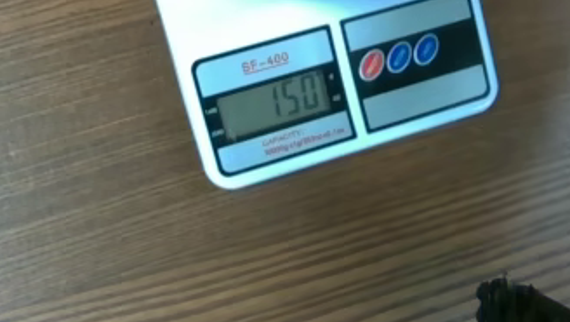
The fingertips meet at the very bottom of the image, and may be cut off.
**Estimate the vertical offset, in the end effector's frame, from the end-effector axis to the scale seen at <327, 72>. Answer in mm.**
down: 29 mm

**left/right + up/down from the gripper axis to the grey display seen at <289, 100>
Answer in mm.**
right: 26 mm / down: 40 mm

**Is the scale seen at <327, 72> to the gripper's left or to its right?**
right

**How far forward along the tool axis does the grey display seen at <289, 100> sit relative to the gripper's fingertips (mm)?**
about 168 mm

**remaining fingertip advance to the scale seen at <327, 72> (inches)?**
about 6.9 in

